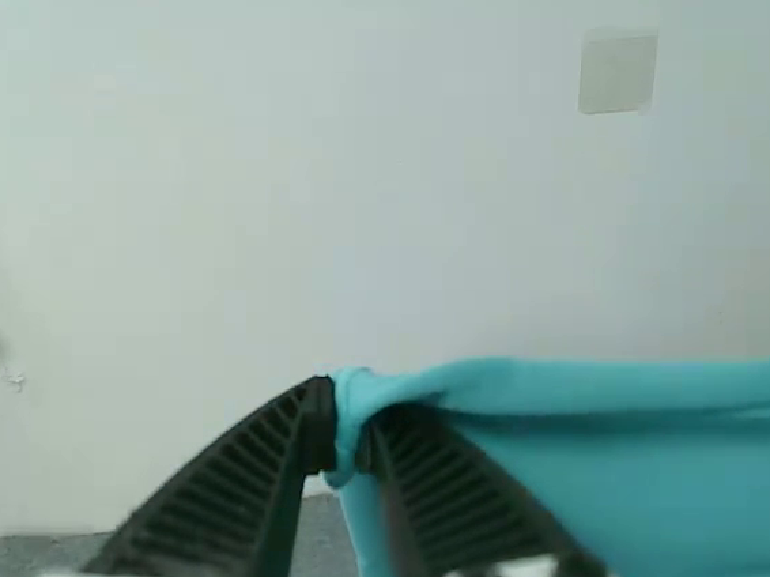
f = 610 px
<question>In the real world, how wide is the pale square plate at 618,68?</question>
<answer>The pale square plate at 618,68 has a width of 2.3 inches.</answer>
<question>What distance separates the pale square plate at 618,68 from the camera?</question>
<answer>Measured from the camera, the pale square plate at 618,68 is 18.9 inches away.</answer>
